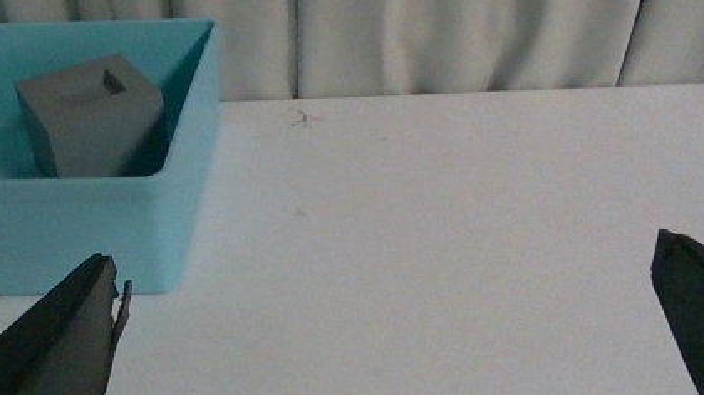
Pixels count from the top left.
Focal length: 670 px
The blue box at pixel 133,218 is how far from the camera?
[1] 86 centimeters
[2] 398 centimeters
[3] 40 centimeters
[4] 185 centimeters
3
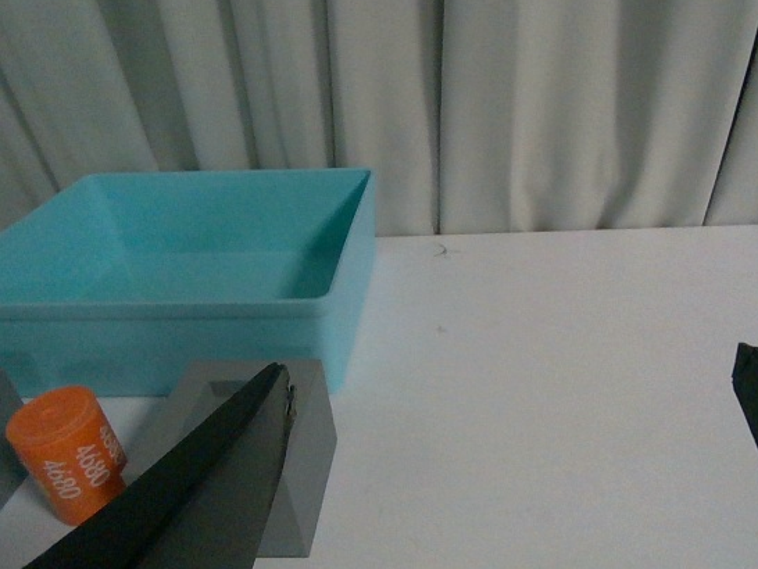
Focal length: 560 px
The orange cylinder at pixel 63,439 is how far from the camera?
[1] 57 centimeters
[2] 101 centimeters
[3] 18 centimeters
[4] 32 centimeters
4
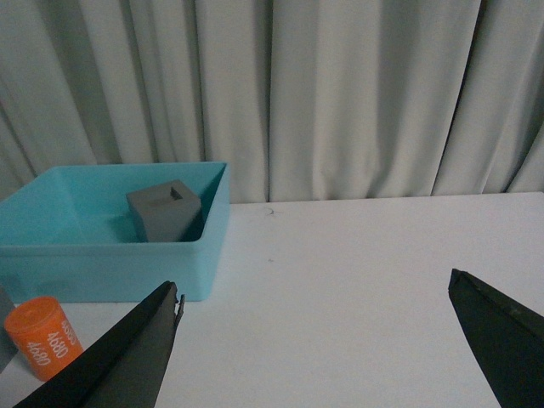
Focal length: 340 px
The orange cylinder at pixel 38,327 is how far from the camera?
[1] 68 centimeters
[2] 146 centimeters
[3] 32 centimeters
3
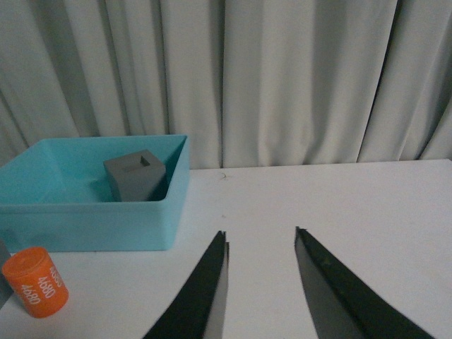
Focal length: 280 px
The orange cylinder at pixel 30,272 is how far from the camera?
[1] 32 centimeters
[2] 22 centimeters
1
